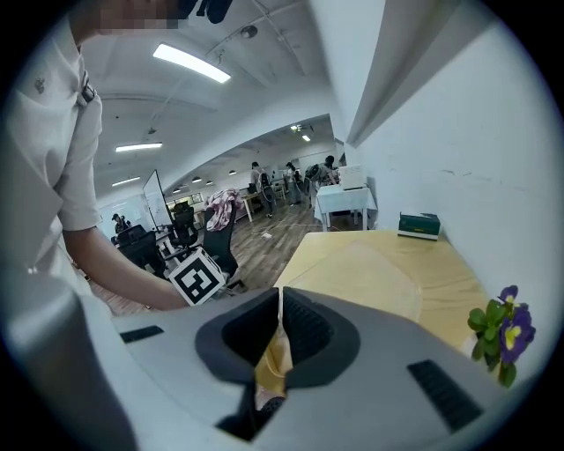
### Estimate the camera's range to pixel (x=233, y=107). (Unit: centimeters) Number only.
255.3

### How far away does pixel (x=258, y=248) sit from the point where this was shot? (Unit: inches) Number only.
86.8

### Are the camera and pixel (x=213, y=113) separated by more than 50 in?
Yep.

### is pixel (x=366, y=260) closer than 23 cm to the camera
Nope.

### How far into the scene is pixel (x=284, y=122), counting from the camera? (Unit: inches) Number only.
92.6

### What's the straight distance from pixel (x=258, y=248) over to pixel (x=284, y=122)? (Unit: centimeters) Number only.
253.7

